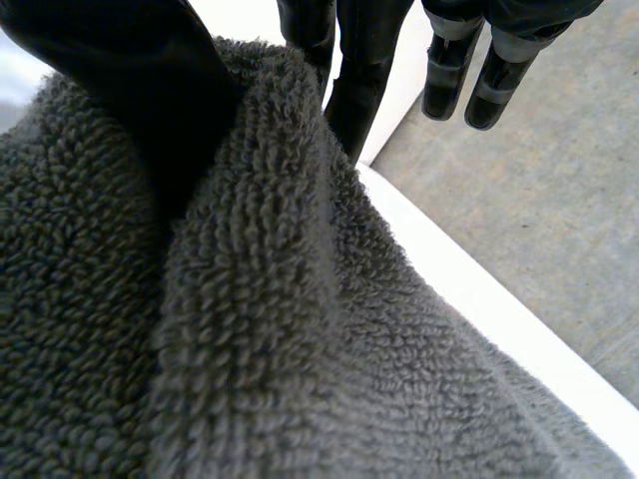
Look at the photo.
the depth at point (565, 67)? Answer: 66.4 centimeters
Point (583, 213) and point (404, 106): which one is nearer to the camera? Answer: Point (583, 213)
distance camera point (532, 189) Answer: 67.0 centimeters
Please tell me the depth of point (420, 32) as seen from the camera. Answer: 74.5 centimeters
